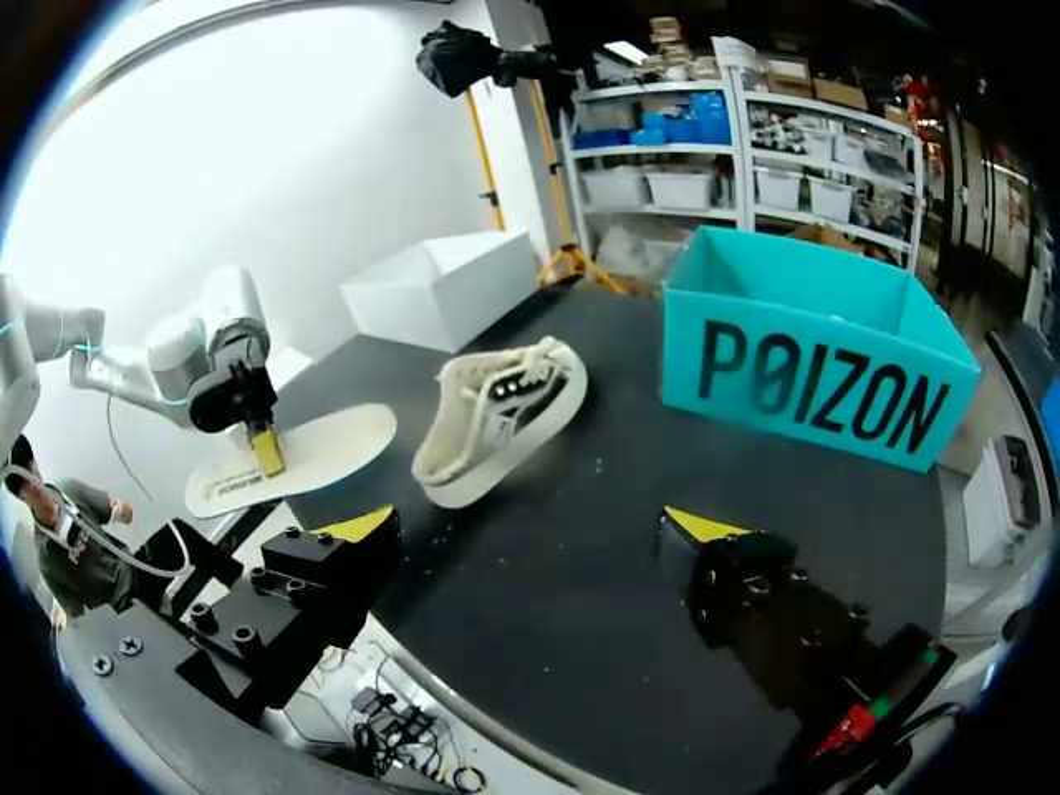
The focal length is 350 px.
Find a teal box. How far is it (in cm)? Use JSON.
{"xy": [815, 343], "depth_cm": 24.9}
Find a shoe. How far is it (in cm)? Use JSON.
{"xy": [509, 401], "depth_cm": 36.8}
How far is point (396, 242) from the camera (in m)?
1.667
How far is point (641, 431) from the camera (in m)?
0.389
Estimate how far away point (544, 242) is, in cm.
236.9
